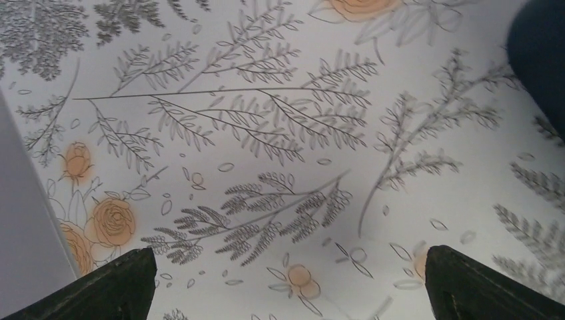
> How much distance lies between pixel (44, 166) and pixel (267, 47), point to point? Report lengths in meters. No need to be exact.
Approximately 0.14 m.
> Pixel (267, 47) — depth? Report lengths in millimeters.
Roughly 133 mm.
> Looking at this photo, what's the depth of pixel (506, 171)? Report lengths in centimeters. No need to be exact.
Maybe 11 cm.
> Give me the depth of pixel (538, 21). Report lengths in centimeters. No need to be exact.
Roughly 11 cm from the viewpoint.
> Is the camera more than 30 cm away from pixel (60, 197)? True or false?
False
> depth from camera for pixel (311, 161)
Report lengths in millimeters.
Approximately 131 mm.
